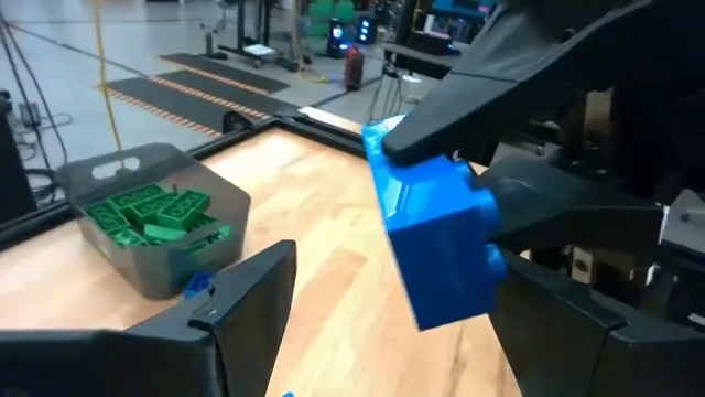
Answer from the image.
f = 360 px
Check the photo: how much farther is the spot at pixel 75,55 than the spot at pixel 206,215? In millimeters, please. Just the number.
2657

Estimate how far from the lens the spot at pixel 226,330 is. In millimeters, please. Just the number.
60

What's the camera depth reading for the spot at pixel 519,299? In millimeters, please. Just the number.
86

